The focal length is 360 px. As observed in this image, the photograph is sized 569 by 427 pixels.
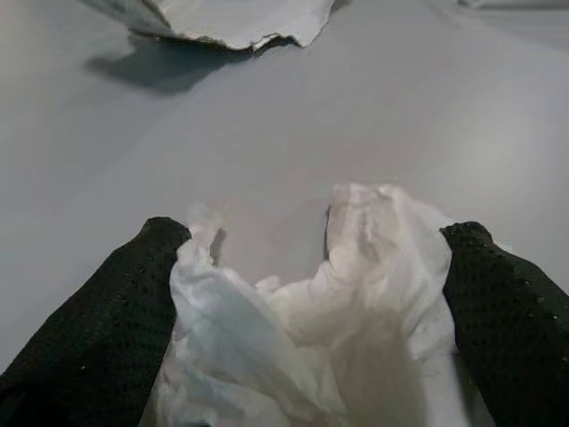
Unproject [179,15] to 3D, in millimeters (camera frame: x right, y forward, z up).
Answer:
(-65, 217, 118)

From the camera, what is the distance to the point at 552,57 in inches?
5.95

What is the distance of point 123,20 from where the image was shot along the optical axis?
0.563 feet

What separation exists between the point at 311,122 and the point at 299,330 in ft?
0.298

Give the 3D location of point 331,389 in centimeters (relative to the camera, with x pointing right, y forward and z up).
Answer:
(0.8, 6.7, -3.4)

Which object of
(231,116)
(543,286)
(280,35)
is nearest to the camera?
(543,286)

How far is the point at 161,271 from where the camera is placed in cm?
7.6

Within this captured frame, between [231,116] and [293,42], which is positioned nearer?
[231,116]

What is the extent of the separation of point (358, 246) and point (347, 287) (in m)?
0.012

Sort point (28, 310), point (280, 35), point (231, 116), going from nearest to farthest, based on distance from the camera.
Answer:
point (28, 310)
point (231, 116)
point (280, 35)

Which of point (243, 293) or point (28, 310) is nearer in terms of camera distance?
point (243, 293)

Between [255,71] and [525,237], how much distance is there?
0.430ft

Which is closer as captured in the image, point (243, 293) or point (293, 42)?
point (243, 293)

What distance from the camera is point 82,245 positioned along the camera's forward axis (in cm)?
11.7

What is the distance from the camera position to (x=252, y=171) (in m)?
0.129

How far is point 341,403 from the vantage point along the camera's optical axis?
6.7cm

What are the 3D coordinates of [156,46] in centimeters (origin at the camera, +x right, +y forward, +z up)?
(-7.2, 20.0, 9.1)

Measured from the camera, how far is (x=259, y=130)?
14.3 centimetres

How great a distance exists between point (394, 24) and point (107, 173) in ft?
0.508

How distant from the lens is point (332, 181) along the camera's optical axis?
0.402ft

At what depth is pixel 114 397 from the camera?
61 mm

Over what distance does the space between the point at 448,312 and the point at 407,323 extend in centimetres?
1.2
